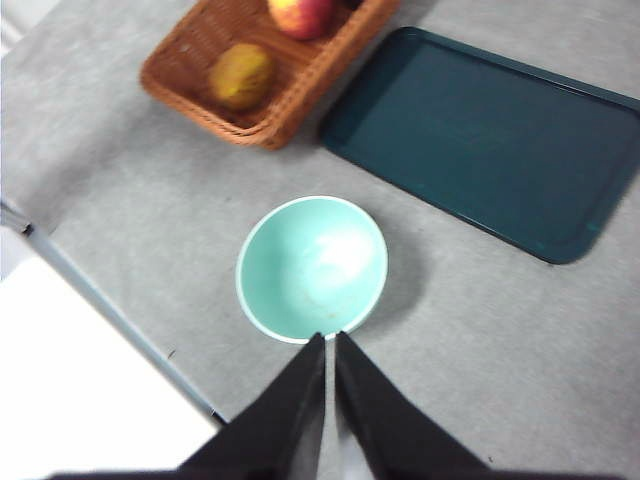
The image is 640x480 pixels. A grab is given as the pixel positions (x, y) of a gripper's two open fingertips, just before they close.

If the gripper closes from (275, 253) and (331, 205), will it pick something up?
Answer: No

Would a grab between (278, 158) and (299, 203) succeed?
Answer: No

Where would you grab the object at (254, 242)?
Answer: [[343, 250], [380, 217]]

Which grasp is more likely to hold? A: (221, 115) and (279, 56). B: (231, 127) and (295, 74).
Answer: A

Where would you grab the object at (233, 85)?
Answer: [[216, 107], [276, 57]]

